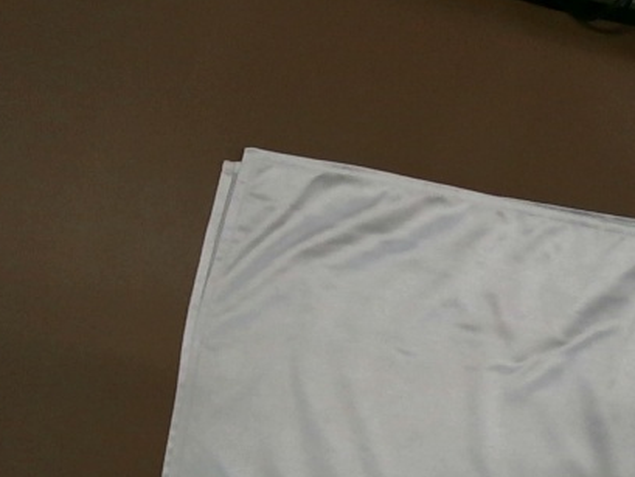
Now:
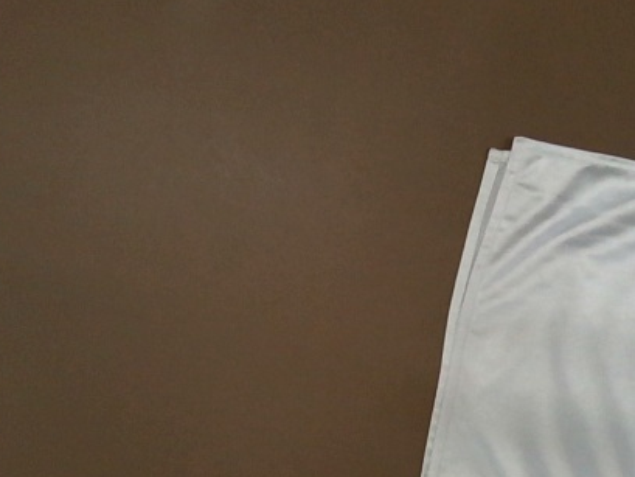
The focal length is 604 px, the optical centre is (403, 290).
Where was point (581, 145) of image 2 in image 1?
[312, 154]
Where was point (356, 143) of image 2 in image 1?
[91, 159]
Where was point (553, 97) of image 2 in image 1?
[286, 109]
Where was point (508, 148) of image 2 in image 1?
[239, 159]
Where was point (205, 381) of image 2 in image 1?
out of view
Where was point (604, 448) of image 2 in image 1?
[352, 472]
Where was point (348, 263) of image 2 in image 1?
[81, 279]
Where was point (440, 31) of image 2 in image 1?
[174, 50]
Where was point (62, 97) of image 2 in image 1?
out of view
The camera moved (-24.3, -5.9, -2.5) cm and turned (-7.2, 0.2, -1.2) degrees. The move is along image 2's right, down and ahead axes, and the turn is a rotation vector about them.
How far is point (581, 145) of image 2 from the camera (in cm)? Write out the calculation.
In image 1: (312, 154)
Lens distortion: small
Corrected for the turn = (312, 154) rotated by (7.2, -0.2, 1.2) degrees = (310, 69)
Disparity in x = 310 - 581 = -271 px
Pixels from centre = 310 - 403 = -93 px
Depth = (focal length * move right - pixels from centre * move ahead) / disparity = (604 * (-24.3) - (-93) * (-2.5)) / (-271) = (-14677.2 - 232.5) / (-271) = -14909.7 / (-271) = 55.0 cm
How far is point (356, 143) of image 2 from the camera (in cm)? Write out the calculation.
In image 1: (91, 159)
Lens distortion: small
Corrected for the turn = (91, 159) rotated by (7.2, -0.2, 1.2) degrees = (80, 70)
Disparity in x = 80 - 356 = -276 px
Pixels from centre = 80 - 403 = -323 px
Depth = (focal length * move right - pixels from centre * move ahead) / disparity = (604 * (-24.3) - (-323) * (-2.5)) / (-276) = (-14677.2 - 807.5) / (-276) = -15484.7 / (-276) = 56.1 cm
